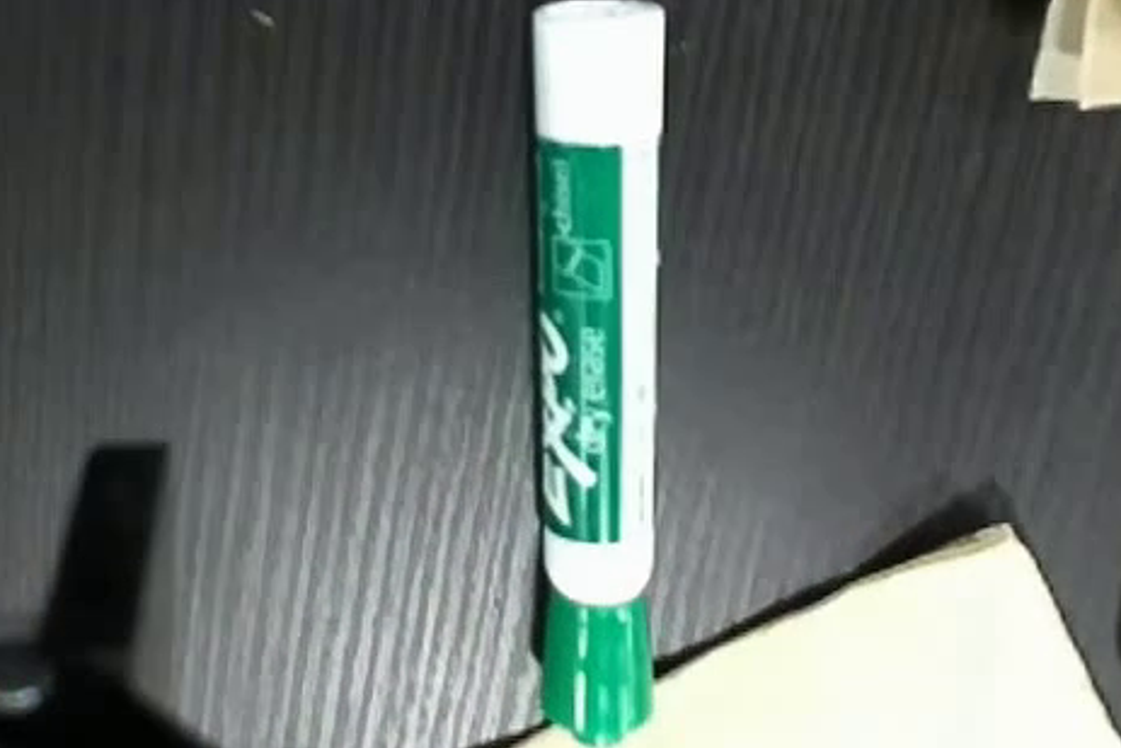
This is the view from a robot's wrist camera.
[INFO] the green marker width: 1.8 centimeters
